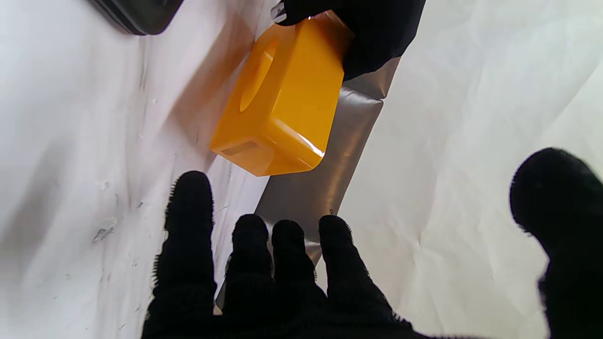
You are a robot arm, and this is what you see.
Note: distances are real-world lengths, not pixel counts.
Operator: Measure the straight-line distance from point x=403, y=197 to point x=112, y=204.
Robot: approximately 54.8 centimeters
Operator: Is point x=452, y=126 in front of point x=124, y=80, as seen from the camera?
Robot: nope
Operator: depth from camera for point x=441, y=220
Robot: approximately 56.7 centimeters
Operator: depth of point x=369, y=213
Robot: approximately 58.6 centimeters
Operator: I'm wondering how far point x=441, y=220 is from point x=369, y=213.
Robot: approximately 15.6 centimeters
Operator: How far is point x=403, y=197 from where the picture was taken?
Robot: approximately 58.8 centimeters
